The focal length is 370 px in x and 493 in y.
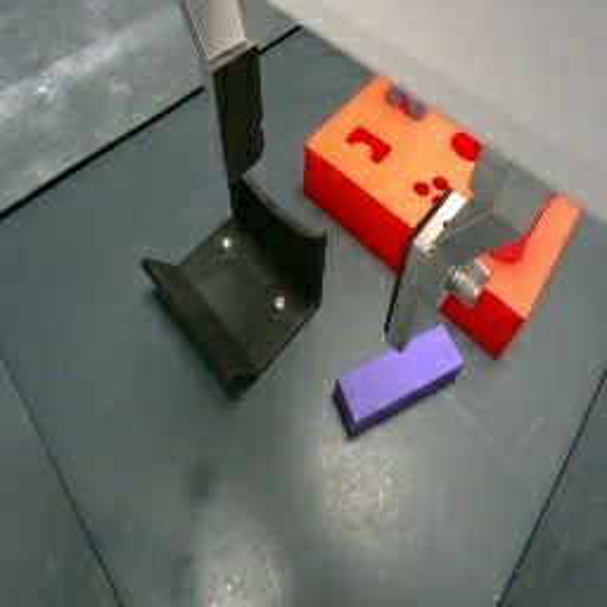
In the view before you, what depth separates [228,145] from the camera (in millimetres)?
178

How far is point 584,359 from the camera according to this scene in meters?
0.324

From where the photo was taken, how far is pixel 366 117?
1.272ft

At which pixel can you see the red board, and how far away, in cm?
[380,181], 34.6 cm

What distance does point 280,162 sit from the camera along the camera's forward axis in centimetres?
43.0

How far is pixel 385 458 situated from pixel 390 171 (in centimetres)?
19.7

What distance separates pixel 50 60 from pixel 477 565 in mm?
538

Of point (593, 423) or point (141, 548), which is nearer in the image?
point (141, 548)

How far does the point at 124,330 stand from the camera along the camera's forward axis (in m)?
0.331

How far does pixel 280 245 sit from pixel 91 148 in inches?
10.01

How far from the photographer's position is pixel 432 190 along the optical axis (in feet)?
1.119

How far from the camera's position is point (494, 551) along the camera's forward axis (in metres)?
0.257

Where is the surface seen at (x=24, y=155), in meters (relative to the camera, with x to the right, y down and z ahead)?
(-0.290, -0.119, 0.390)

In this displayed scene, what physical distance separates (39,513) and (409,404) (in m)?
0.273

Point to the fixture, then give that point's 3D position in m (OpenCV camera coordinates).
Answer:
(238, 297), at (-0.053, -0.004, 0.338)

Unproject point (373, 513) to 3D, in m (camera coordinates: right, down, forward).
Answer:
(0.056, 0.114, 0.267)

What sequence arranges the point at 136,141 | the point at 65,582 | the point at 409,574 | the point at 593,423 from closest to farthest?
the point at 65,582, the point at 409,574, the point at 593,423, the point at 136,141

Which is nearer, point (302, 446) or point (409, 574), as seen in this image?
point (409, 574)

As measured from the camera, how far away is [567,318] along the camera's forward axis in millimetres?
342
